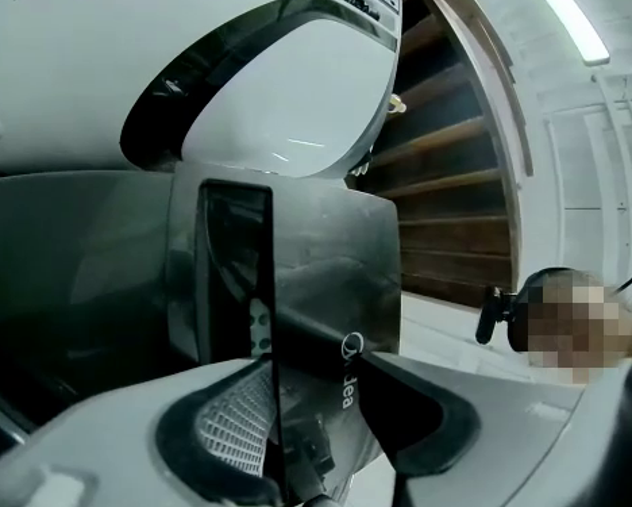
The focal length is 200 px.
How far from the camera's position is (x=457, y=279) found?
1.437m

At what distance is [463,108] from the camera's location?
793mm

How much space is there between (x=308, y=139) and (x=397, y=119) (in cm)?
122.3

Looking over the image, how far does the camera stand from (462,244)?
127.4 cm

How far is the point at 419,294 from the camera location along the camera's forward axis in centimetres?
193.0

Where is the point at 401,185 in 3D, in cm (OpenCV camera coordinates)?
(62.2, -49.1, 138.4)

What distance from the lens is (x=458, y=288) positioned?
5.111 ft

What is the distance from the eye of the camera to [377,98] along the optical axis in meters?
0.324

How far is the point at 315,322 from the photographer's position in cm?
9.4

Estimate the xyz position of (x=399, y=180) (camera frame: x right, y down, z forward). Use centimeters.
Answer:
(61.1, -53.9, 140.3)

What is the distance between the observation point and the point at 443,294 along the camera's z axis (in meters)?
1.691

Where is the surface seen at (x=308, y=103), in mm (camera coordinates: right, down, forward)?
(-11, -244, 289)

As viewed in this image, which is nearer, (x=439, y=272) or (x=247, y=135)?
(x=247, y=135)

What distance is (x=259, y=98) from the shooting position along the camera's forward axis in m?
0.254

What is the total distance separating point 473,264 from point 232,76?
68.54 inches

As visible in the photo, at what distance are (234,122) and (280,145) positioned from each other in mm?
93

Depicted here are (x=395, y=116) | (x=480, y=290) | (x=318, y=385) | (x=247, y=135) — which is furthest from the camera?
(x=480, y=290)

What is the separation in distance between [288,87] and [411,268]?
1.897 meters

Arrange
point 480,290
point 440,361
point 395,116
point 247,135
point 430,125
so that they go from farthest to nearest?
point 440,361, point 480,290, point 395,116, point 430,125, point 247,135

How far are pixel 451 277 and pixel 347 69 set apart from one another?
1.672 meters

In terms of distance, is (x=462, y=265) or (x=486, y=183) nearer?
(x=486, y=183)

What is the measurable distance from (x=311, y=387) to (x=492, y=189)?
4.665 ft

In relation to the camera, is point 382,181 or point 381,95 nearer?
point 381,95
